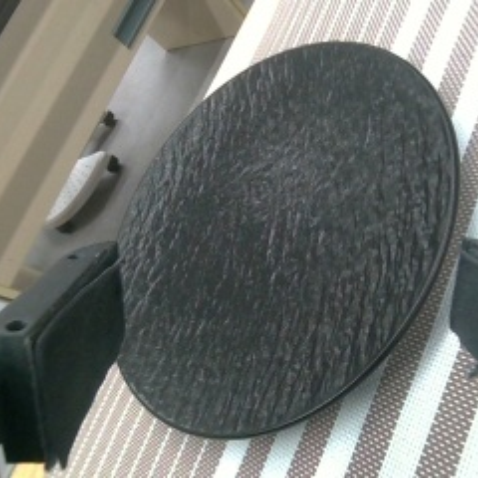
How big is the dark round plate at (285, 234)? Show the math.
True size: about 19.2 cm
Opposite edges: (188, 431), (378, 51)
Size in pixels = sqrt((378 - 188)^2 + (431 - 51)^2) = 425 px
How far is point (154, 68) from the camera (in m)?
1.945
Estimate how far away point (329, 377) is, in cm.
15.9
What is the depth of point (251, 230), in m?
0.233
